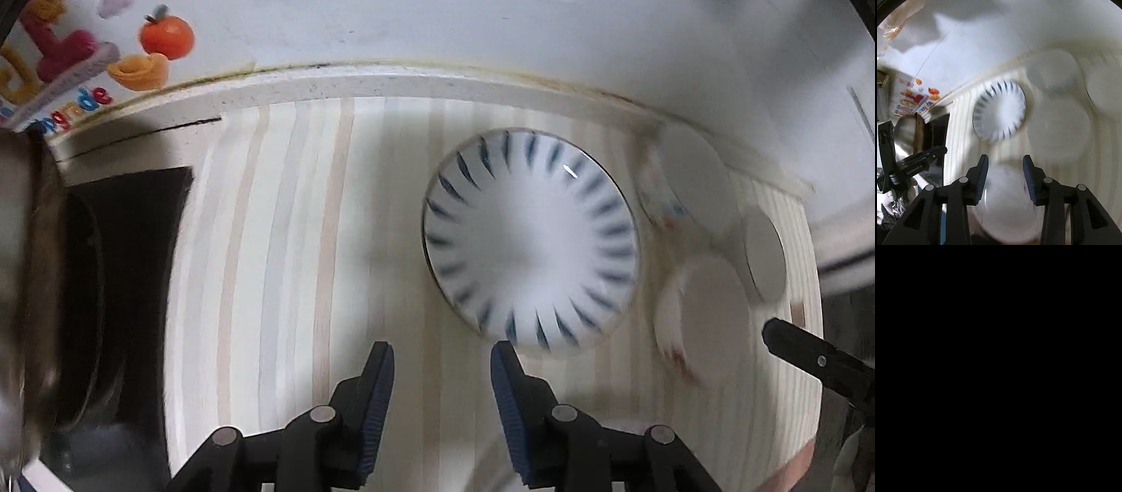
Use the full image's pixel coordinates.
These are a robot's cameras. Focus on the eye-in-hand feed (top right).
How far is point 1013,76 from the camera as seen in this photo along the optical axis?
0.330 meters

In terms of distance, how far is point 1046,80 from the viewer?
200 mm

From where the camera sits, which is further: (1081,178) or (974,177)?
(1081,178)

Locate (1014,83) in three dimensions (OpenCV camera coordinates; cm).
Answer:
(4.1, -11.3, 31.6)

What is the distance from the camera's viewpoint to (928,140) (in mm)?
453

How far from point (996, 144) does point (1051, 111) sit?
0.168m

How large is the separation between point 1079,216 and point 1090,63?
1.032 ft

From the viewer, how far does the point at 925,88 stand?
0.428 meters

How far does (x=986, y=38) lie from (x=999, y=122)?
22.5 cm

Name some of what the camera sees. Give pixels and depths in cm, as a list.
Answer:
- metal pot [906,133]: 37.5 cm
- white floral plate [1006,203]: 22.5 cm

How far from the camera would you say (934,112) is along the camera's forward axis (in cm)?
66.2

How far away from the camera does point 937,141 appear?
0.515 metres

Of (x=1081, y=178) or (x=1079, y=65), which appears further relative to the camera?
(x=1079, y=65)

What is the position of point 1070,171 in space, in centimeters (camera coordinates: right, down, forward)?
(13.5, 9.3, 17.7)

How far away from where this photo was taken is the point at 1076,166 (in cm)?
17.4

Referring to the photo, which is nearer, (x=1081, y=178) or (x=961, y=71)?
(x=1081, y=178)

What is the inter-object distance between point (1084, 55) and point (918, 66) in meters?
0.504

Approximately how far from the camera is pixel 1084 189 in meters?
0.055
